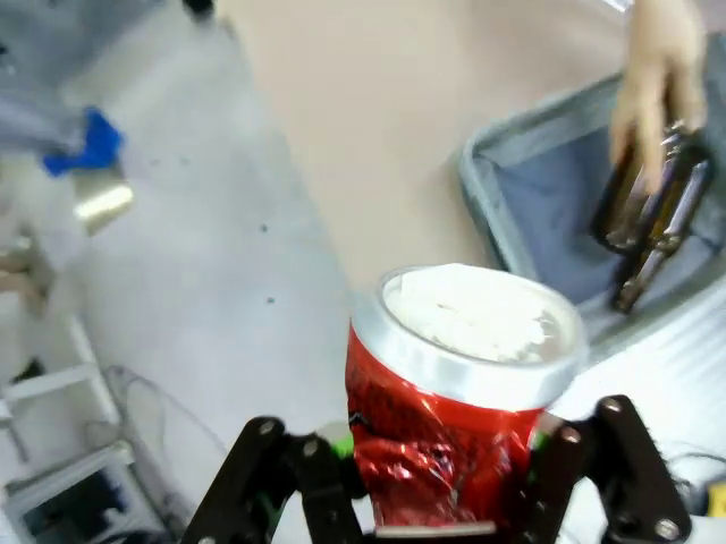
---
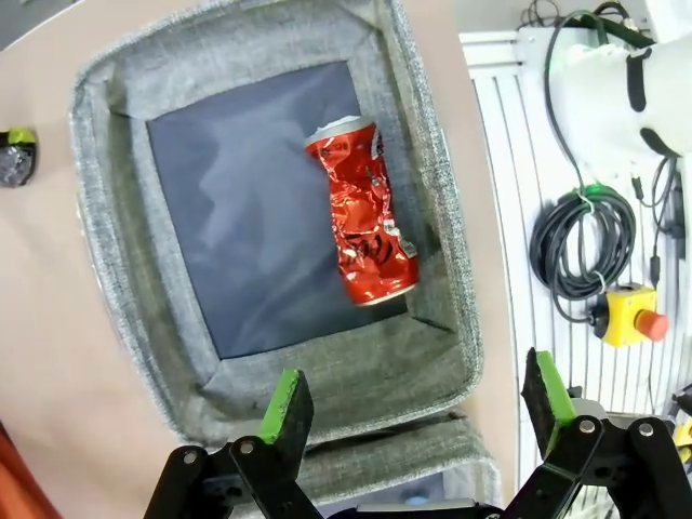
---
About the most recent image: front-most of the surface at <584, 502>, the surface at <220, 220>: the surface at <220, 220>
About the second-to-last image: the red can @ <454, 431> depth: 9cm
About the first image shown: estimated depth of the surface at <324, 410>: 132cm
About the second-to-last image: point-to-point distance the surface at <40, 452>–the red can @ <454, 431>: 208cm
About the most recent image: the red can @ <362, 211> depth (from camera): 25cm
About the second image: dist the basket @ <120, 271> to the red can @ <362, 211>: 16cm
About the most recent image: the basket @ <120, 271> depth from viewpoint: 23cm
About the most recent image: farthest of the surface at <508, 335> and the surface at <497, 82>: the surface at <497, 82>
